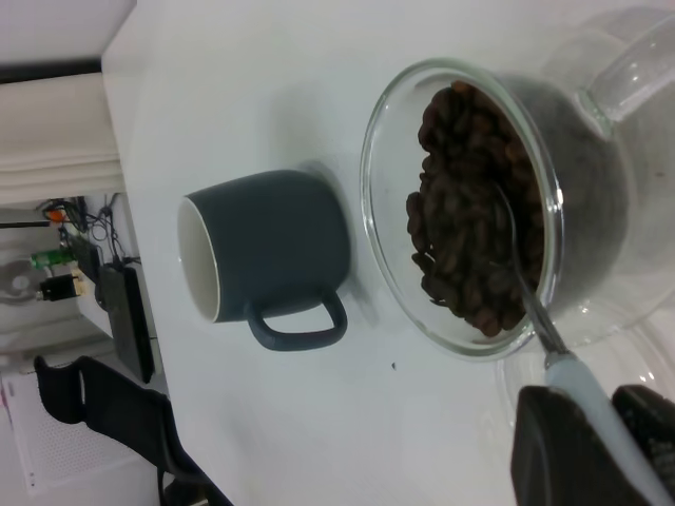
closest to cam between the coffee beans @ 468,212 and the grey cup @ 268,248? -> The coffee beans
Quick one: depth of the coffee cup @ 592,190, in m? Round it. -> About 0.16 m
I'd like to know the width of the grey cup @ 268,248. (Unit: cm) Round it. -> About 11 cm
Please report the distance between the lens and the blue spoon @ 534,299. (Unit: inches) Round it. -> About 7 in
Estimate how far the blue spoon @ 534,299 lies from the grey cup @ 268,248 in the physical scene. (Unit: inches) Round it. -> About 9 in
